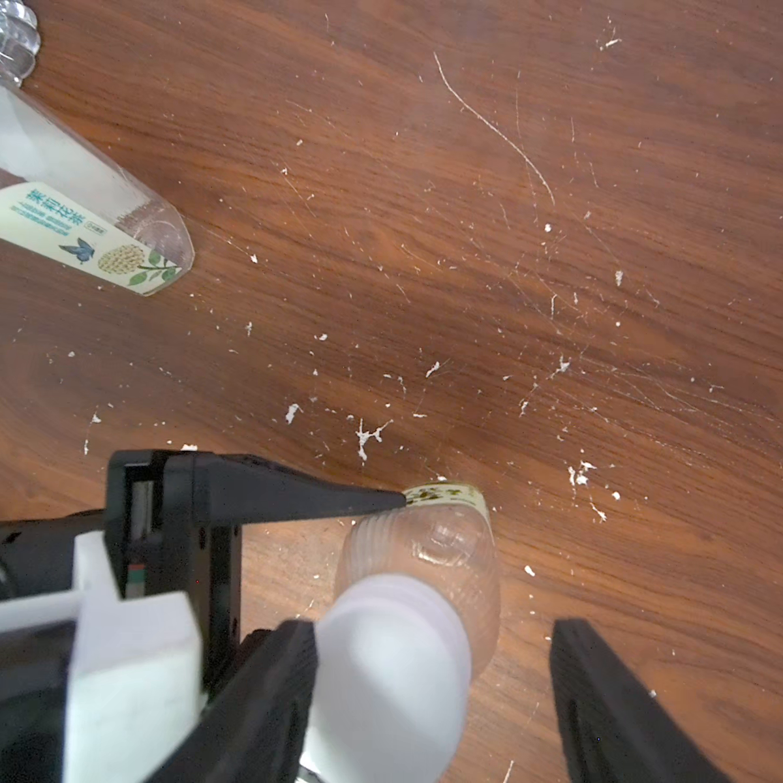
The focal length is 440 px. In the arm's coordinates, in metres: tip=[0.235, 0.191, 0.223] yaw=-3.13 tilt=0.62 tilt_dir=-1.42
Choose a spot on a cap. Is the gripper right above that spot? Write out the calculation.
Cap: at (392, 678)
Where the gripper would land: (447, 524)
Error right in the image ≈ -0.005 m
Error up in the image ≈ -0.008 m
Image right, in the arm's axes = (cos(yaw), sin(yaw)) = (cos(-3.13), sin(-3.13)) = (-1.000, -0.012)
Image up, in the arm's axes = (-sin(yaw), cos(yaw)) = (0.012, -1.000)
Move = error right · image right + error up · image up = -0.005 · (-1.000, -0.012) + (-0.008) · (0.012, -1.000) = (0.005, 0.008) m
New position = tip + move = (0.235, 0.191) + (0.005, 0.008) = (0.240, 0.199) m
Length of the move = √(0.005² + 0.008²) = 0.009 m
Lined up (within 0.02 m)? 0.009 < 0.02, so yes
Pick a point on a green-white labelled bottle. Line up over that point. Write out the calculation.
Green-white labelled bottle: at (38, 203)
Where the gripper would land: (447, 524)
Error right in the image ≈ -0.212 m
Error up in the image ≈ 0.163 m
Image right, in the arm's axes = (cos(yaw), sin(yaw)) = (cos(-3.13), sin(-3.13)) = (-1.000, -0.012)
Image up, in the arm's axes = (-sin(yaw), cos(yaw)) = (0.012, -1.000)
Move = error right · image right + error up · image up = -0.212 · (-1.000, -0.012) + 0.163 · (0.012, -1.000) = (0.214, -0.160) m
New position = tip + move = (0.235, 0.191) + (0.214, -0.160) = (0.449, 0.031) m
Length of the move = √(0.214² + (-0.160)²) = 0.267 m
Lined up to begin with (within 0.02 m)? 0.267 ≥ 0.02, so no
